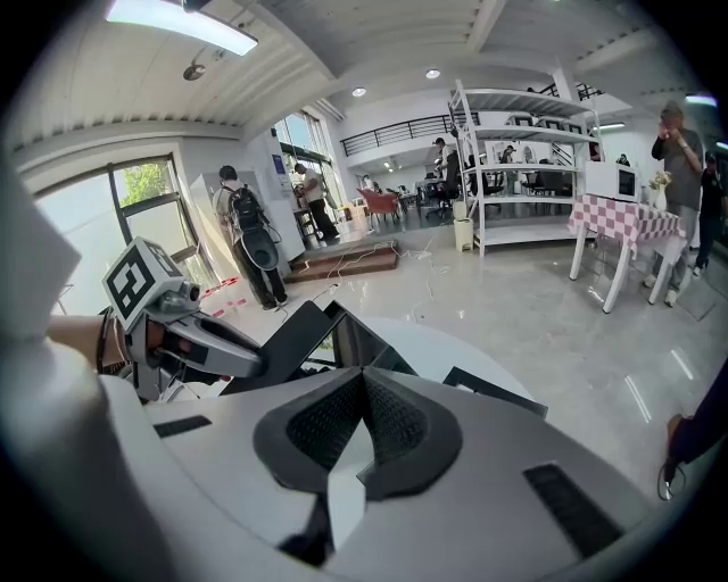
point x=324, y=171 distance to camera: 14.7 ft.
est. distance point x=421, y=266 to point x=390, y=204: 6.5 ft.
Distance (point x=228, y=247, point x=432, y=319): 7.7 ft.
